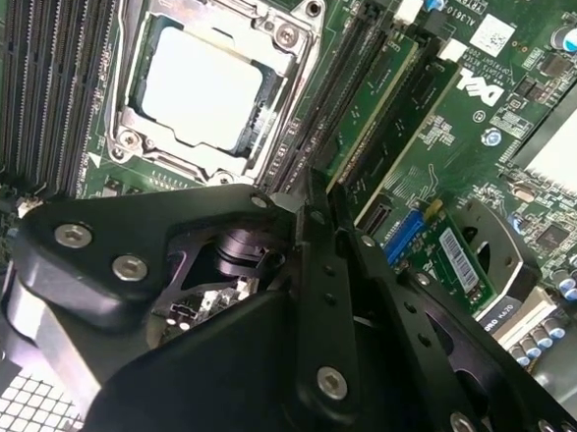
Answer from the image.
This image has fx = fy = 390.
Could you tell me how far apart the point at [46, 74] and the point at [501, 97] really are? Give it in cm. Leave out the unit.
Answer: 19.5
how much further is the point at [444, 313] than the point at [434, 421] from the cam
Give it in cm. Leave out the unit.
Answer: 4.5
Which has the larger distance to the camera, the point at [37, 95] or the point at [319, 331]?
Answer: point at [37, 95]
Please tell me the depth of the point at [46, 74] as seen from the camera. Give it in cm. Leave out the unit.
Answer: 16.7
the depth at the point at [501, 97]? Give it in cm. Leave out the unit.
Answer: 16.1
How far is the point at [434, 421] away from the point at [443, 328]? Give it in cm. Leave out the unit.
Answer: 4.7
